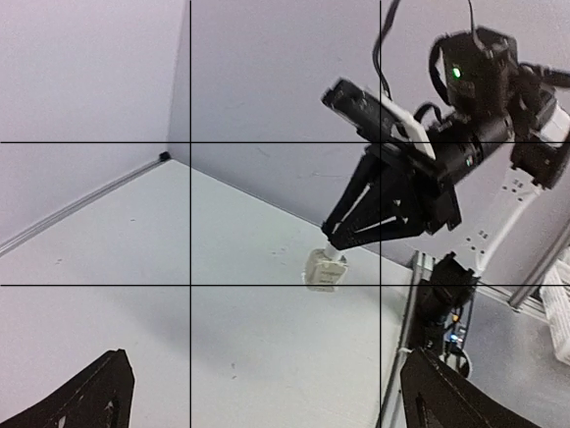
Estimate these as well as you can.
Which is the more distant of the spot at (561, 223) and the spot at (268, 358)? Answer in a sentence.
The spot at (561, 223) is more distant.
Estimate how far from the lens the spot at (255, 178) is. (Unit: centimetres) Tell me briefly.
Approximately 85.8 cm.
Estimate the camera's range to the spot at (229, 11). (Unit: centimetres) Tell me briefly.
Looks like 67.8 cm.
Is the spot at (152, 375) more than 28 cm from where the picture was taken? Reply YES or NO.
YES
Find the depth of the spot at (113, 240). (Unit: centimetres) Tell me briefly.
60.1 cm.
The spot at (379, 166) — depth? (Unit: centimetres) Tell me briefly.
Around 27.3 cm.
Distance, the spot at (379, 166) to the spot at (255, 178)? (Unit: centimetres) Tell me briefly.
Looks like 60.8 cm.
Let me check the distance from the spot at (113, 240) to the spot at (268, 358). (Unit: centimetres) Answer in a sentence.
They're about 37.6 cm apart.
